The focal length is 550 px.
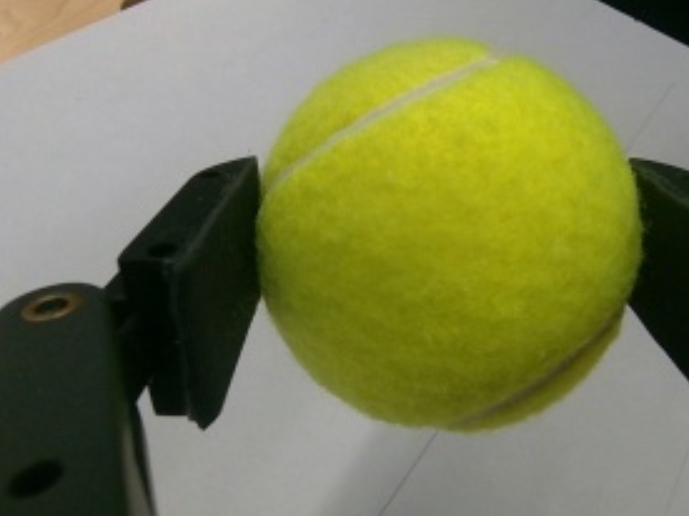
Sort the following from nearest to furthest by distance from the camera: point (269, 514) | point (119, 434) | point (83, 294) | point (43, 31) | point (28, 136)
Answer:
point (119, 434) < point (83, 294) < point (269, 514) < point (28, 136) < point (43, 31)

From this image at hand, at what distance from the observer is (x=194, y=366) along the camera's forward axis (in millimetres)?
83

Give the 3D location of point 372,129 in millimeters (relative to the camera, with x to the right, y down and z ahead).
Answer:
(4, -19, 81)

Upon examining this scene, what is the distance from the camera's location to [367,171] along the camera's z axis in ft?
0.266

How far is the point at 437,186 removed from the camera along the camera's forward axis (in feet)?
0.254

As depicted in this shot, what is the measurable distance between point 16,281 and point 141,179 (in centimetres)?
7.0

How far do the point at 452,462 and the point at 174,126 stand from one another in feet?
0.715

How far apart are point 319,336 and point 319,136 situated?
33 millimetres

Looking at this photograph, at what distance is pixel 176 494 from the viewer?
0.657ft

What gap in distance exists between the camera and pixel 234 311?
0.312 feet

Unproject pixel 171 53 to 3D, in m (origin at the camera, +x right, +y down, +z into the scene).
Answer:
(-0.101, -0.121, 0.330)

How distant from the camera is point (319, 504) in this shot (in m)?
0.201

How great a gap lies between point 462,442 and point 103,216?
18.9cm

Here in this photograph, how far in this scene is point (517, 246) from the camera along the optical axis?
0.077 metres

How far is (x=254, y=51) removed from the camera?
1.115ft

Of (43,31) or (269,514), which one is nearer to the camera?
(269,514)

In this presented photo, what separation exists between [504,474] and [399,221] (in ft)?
0.558

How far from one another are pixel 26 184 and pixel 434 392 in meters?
0.253

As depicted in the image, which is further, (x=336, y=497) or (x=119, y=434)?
(x=336, y=497)

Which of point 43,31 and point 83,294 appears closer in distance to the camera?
point 83,294

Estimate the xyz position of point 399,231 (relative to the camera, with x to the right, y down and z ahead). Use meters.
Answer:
(0.008, -0.004, 0.080)

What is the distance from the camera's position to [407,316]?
0.082m

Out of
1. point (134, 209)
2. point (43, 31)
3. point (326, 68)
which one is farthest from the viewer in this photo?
point (43, 31)
